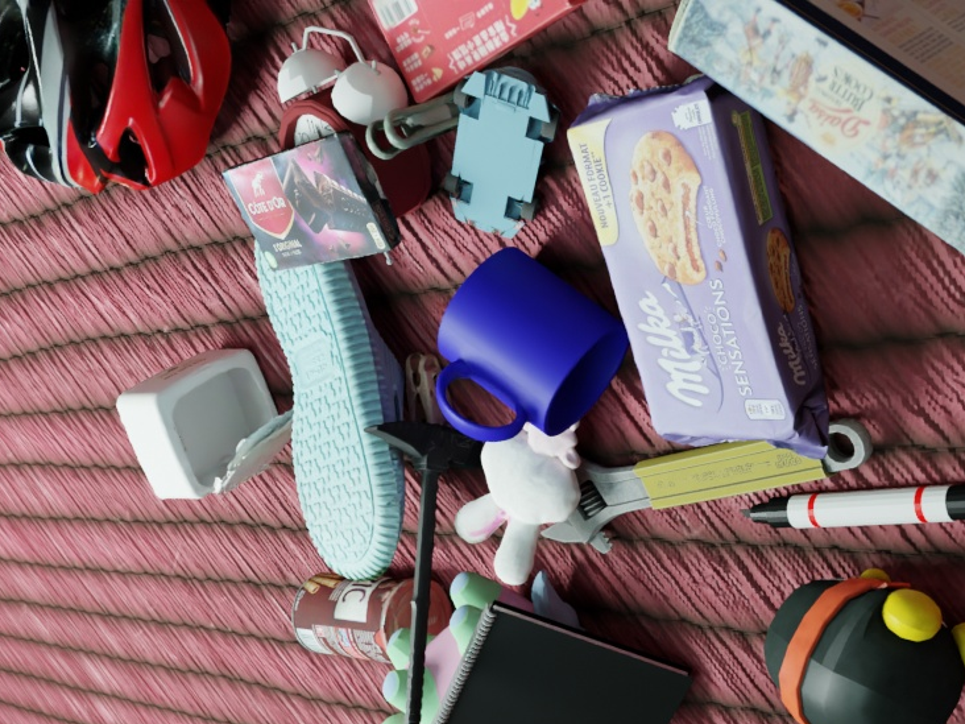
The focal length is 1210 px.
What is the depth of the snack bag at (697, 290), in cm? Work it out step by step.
Endpoints: (654, 89), (744, 441)
Physical size ≈ 19.0 cm
Apparent size = sqrt((744 - 654)^2 + (441 - 89)^2) = 363 px
Distance from the camera = focal length * physical size / apparent size = 1210 * 19.0 / 363 = 63.3 cm
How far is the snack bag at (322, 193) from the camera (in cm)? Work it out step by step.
Endpoints: (249, 228), (379, 184)
Physical size ≈ 8.6 cm
Apparent size = sqrt((379 - 249)^2 + (228 - 184)^2) = 137 px
Distance from the camera = focal length * physical size / apparent size = 1210 * 8.6 / 137 = 76.0 cm
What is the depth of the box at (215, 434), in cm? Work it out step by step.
Endpoints: (148, 481), (291, 415)
Physical size ≈ 12.2 cm
Apparent size = sqrt((291 - 148)^2 + (481 - 415)^2) = 157 px
Distance from the camera = focal length * physical size / apparent size = 1210 * 12.2 / 157 = 94.0 cm
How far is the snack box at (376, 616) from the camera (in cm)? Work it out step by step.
Endpoints: (291, 612), (449, 622)
Physical size ≈ 12.7 cm
Apparent size = sqrt((449 - 291)^2 + (622 - 612)^2) = 158 px
Distance from the camera = focal length * physical size / apparent size = 1210 * 12.7 / 158 = 97.3 cm
